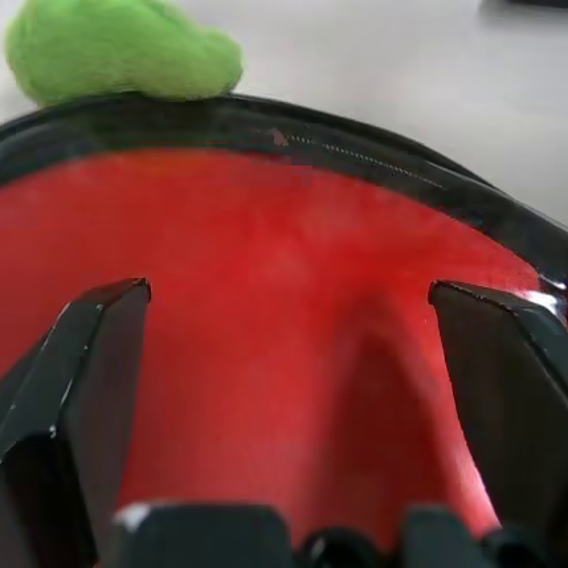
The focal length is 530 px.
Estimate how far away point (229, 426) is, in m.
0.101
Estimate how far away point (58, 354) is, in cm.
6.8
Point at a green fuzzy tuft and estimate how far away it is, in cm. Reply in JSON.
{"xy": [92, 35], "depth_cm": 15.1}
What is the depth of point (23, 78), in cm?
15.8
